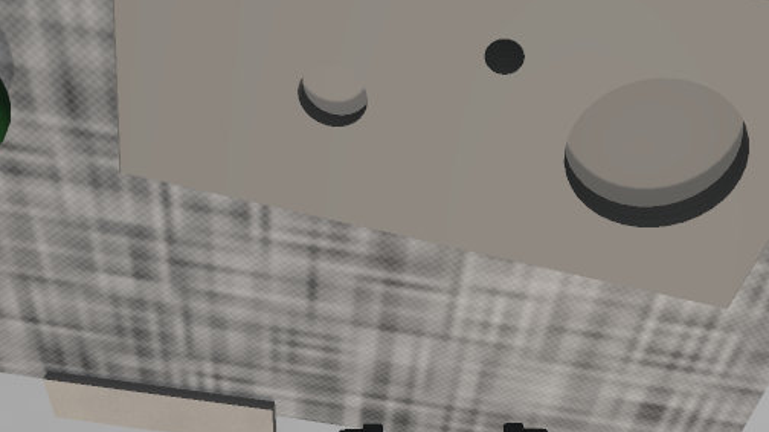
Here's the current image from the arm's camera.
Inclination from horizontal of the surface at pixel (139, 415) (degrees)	0
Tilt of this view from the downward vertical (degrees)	40
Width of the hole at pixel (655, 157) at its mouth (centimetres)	3
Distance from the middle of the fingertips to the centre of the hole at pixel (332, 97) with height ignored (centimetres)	3
